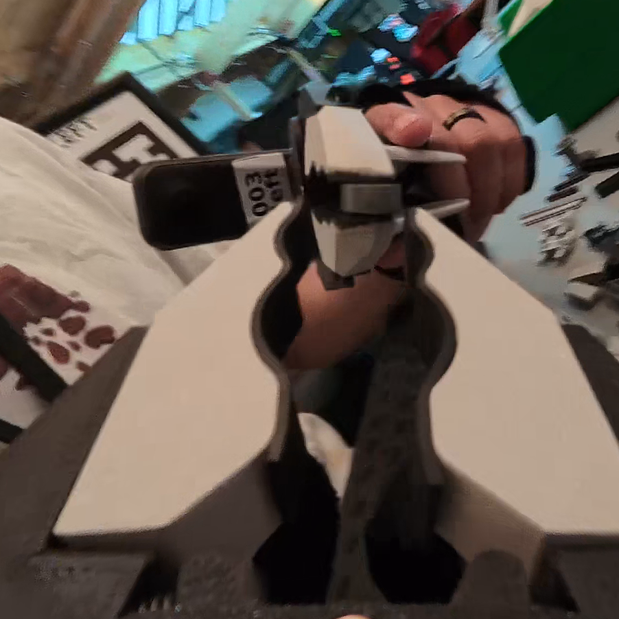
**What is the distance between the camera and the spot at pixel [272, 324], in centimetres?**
10.1 centimetres

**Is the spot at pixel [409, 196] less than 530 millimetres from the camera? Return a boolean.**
true

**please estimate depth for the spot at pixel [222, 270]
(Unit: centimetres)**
11.0 centimetres

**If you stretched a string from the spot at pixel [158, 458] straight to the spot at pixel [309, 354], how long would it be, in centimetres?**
38.0 centimetres

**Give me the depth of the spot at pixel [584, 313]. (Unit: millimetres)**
281 millimetres

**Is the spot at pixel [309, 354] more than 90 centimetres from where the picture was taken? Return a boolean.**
false

